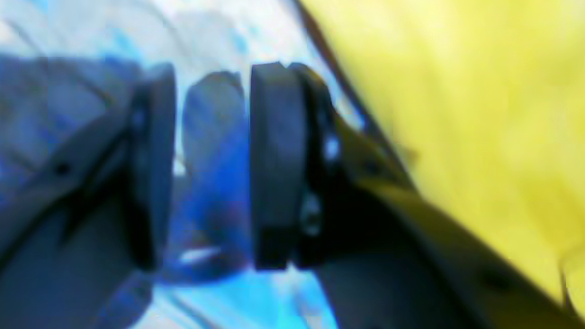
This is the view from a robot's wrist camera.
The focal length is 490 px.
viewer distance to the shirt at (545, 68) ... 17.2 cm
viewer distance to the surface at (230, 292) ... 15.7 cm
viewer distance to the surface at (7, 320) ... 6.1 cm
viewer distance to the surface at (280, 218) ... 9.2 cm
